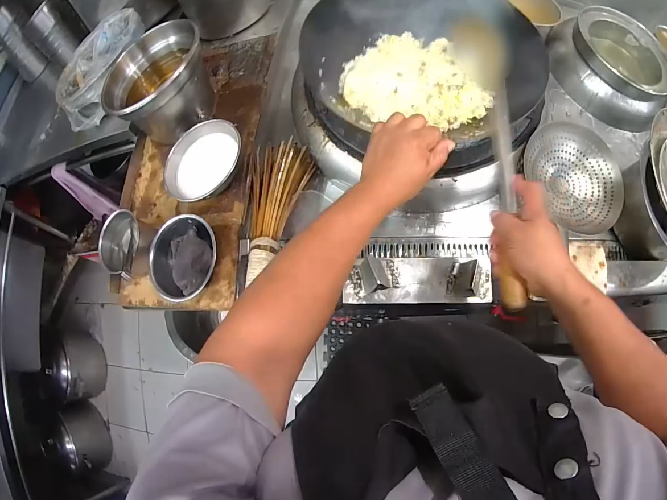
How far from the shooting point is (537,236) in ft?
0.99

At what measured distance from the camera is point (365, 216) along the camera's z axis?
379mm

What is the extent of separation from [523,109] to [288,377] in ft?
1.59

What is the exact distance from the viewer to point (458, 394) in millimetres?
181

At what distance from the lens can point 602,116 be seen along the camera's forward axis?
0.63 metres

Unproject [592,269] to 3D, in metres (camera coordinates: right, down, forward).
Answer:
(0.436, 0.030, 0.480)

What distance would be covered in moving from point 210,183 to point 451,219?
70.8 centimetres

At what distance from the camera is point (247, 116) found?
2.277ft

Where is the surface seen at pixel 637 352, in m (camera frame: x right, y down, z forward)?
(0.274, 0.096, 0.223)

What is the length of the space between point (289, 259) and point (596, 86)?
2.629ft

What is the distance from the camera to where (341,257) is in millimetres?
358

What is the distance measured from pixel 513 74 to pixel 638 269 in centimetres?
47.1

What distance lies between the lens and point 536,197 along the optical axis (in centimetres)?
33.7

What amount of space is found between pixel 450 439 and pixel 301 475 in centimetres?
8.5

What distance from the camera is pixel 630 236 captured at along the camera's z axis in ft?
1.82

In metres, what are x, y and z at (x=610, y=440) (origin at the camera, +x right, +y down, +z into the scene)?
(0.163, 0.121, 0.142)

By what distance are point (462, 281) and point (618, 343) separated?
33.2cm

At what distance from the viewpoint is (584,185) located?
58.1 centimetres
